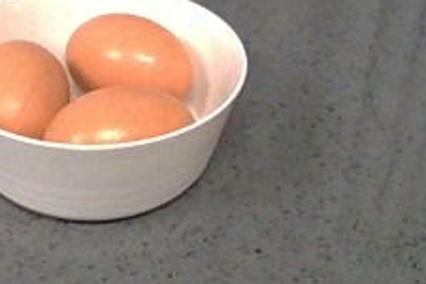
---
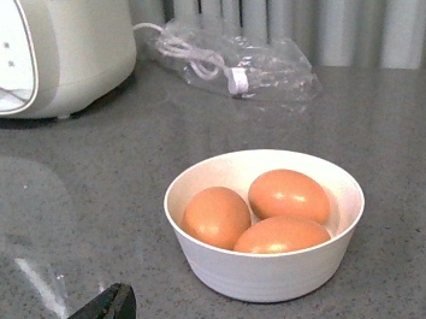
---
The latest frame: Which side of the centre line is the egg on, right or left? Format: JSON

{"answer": "right"}

